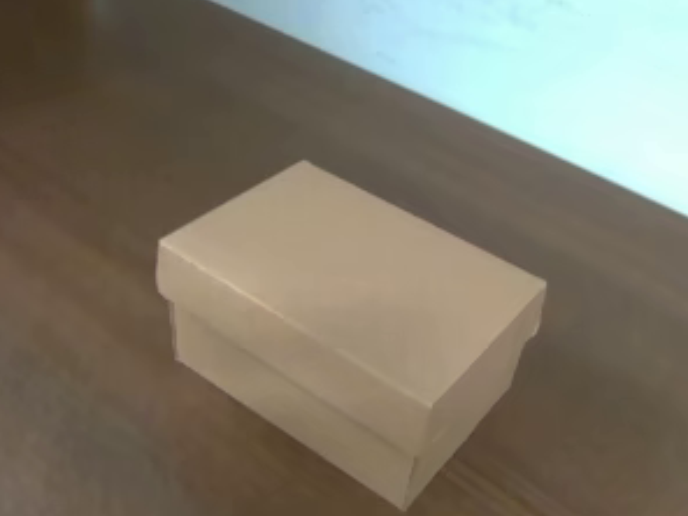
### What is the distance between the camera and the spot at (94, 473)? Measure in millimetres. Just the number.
450

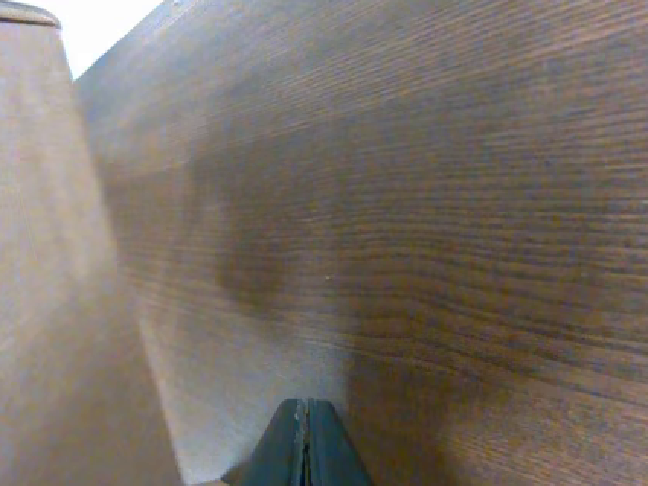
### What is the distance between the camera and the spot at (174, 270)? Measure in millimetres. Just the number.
350

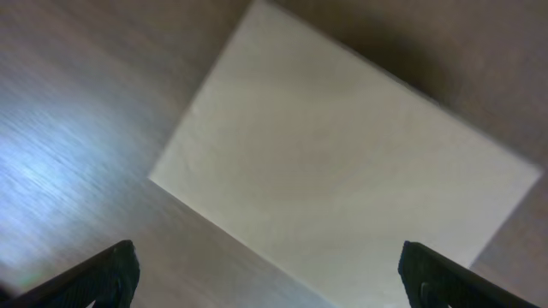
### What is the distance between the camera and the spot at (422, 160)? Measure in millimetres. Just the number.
167

